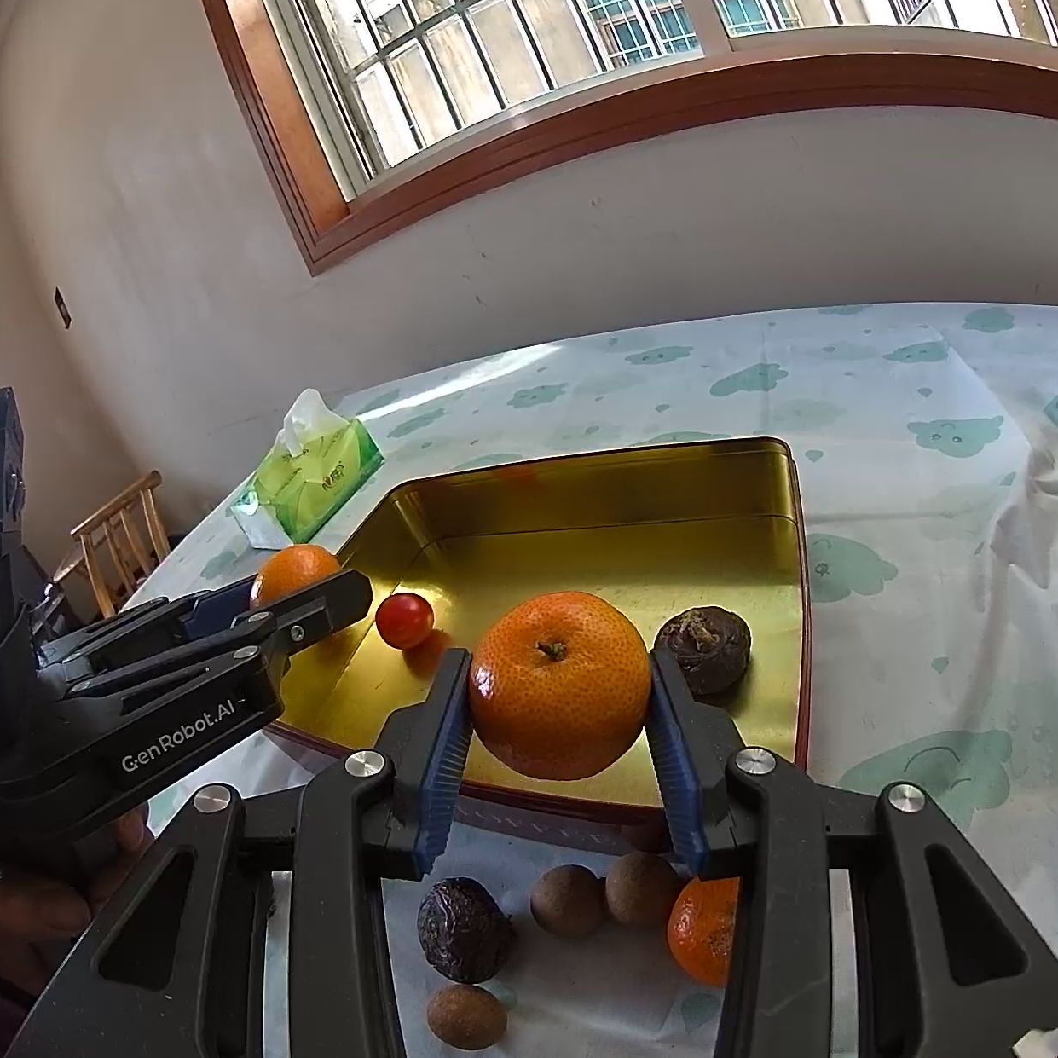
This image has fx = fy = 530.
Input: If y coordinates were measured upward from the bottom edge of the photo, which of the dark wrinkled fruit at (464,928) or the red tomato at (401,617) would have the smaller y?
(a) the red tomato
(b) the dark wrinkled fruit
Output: b
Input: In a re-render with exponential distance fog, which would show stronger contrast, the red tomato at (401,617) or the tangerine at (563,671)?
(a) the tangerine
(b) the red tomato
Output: a
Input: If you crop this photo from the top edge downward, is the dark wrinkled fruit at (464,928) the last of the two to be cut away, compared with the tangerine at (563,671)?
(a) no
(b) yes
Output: b
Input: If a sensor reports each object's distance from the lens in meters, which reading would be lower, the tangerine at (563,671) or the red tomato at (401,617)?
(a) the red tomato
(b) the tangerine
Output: b
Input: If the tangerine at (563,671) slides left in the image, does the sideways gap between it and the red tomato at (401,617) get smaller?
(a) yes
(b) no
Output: a
